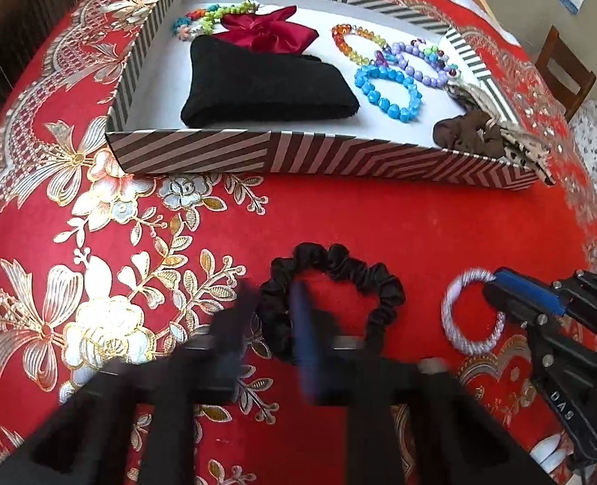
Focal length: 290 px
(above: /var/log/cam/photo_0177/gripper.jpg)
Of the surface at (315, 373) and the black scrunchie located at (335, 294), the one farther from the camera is the black scrunchie located at (335, 294).
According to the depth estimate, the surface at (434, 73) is 9.4 inches from the camera.
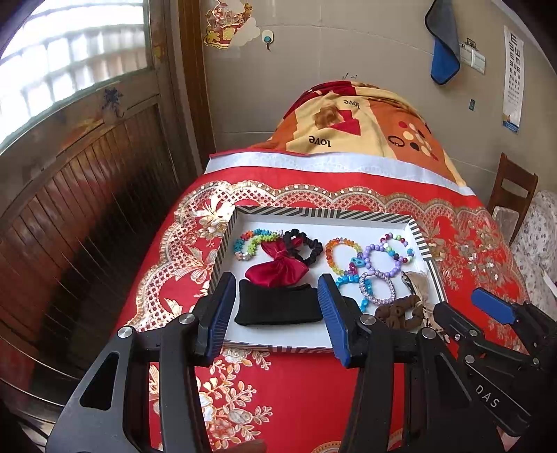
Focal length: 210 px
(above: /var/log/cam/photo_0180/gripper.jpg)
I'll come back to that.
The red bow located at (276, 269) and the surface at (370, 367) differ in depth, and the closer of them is the surface at (370, 367).
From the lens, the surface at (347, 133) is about 17.8 inches away.
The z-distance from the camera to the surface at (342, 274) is 11.8 inches.
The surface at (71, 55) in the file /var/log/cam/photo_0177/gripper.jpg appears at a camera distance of 6.1 inches.
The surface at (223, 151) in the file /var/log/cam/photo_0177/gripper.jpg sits 4.9 inches from the camera.
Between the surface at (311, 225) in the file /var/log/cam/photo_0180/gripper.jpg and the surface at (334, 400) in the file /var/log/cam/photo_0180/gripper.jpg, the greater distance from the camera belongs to the surface at (311, 225) in the file /var/log/cam/photo_0180/gripper.jpg.
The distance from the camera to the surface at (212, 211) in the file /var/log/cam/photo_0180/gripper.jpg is 15.7 inches.
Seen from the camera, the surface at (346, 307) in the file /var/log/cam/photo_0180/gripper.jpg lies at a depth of 3.5 inches.
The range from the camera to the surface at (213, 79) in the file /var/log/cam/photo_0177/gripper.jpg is 5.1 inches.
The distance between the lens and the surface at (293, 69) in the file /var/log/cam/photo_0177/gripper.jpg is 5.8 inches.
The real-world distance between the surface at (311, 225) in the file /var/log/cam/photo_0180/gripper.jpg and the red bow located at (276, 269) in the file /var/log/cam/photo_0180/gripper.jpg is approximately 4.7 inches.
